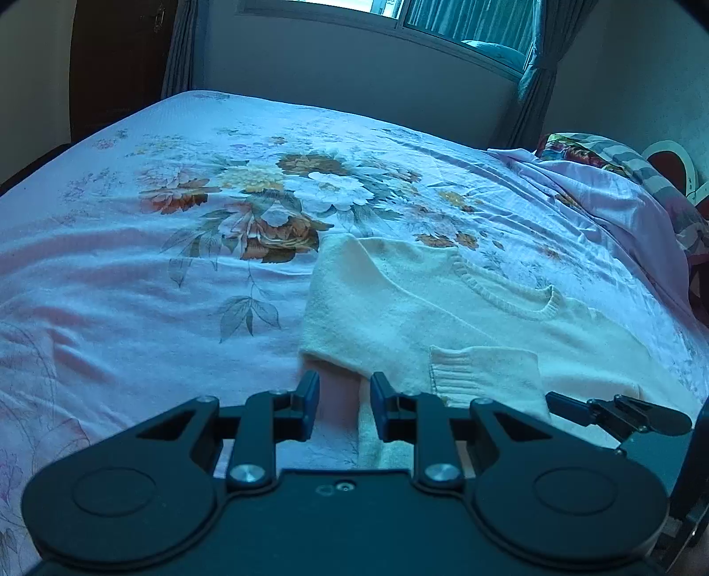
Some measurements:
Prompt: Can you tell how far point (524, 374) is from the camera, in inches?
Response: 10.6

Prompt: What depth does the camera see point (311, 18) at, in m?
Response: 1.257

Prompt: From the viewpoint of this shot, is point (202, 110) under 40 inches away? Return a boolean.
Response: True

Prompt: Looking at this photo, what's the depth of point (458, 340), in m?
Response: 0.292

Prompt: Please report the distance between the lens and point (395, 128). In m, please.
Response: 0.973

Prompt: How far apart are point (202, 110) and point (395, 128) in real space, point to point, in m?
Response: 0.605

